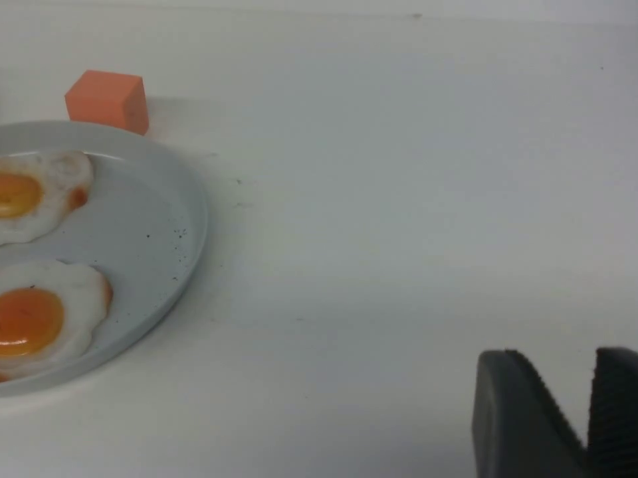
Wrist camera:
What distance is there between the spot at pixel x=539, y=348 and the grey plate near x=159, y=219 (centimetres)? Return JSON. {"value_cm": 20.4}
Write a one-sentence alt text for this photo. Two fried eggs sit on a round grey plate beside an orange block on a pale table, with dark gripper fingers at the lower right.
How much distance separates the camera from the spot at pixel x=300, y=62 (centimetres)? Return JSON. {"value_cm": 47.5}
checking depth order, the spot at pixel x=578, y=76 or the grey plate near x=159, y=219 nearer the camera? Return JSON. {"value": "grey plate near x=159, y=219"}
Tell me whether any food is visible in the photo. Yes, there is.
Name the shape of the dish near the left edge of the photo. Round
